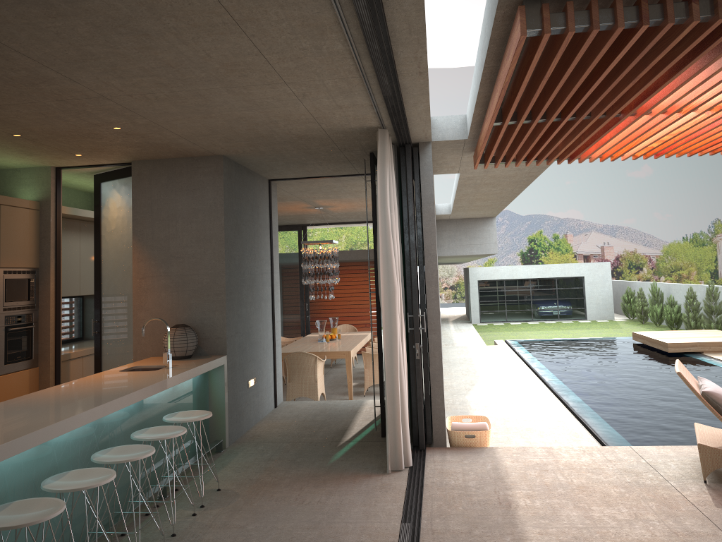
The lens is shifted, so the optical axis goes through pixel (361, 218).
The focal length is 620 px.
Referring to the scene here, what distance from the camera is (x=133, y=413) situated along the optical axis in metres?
4.69

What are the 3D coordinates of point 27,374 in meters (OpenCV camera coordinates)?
(-3.40, 1.58, 6.35)

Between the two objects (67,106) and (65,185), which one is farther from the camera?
(65,185)

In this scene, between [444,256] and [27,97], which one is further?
[444,256]

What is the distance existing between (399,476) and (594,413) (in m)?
4.33

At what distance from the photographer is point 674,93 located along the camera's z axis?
14.1 feet

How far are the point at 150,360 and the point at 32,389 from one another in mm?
1423

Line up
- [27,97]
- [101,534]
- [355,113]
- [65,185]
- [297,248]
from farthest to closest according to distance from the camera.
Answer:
[297,248], [65,185], [355,113], [27,97], [101,534]

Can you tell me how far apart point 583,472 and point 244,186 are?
14.7ft

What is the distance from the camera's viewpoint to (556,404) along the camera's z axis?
9006mm

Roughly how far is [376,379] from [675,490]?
579 centimetres

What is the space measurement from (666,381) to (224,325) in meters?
7.85

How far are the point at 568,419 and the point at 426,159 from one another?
13.8 feet

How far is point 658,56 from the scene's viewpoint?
11.0 feet

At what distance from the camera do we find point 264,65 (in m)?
3.80

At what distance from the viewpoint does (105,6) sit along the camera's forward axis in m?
2.91

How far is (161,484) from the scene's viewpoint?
4.69 meters

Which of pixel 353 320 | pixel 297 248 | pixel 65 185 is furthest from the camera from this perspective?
pixel 353 320

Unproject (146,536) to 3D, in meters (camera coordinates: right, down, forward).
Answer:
(-1.42, 2.09, 4.11)

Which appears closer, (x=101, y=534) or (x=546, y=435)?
(x=101, y=534)

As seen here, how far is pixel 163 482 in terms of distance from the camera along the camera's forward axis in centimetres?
485

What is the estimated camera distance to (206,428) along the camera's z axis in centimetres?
610

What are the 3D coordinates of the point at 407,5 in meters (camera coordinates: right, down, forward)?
(0.23, -1.04, 3.03)
